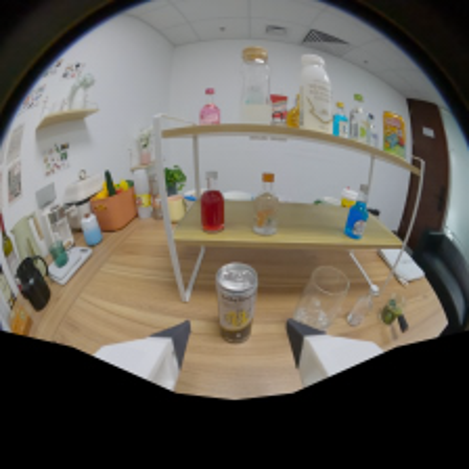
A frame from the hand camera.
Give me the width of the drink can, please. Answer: Close to 46 millimetres.
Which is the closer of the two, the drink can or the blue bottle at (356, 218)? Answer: It looks like the drink can is nearer.
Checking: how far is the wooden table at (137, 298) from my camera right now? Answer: It's roughly 361 millimetres from the lens.
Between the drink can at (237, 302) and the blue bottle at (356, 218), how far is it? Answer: I get 245 millimetres.
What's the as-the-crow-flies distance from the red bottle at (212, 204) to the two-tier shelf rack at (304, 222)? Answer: It's about 184 millimetres.
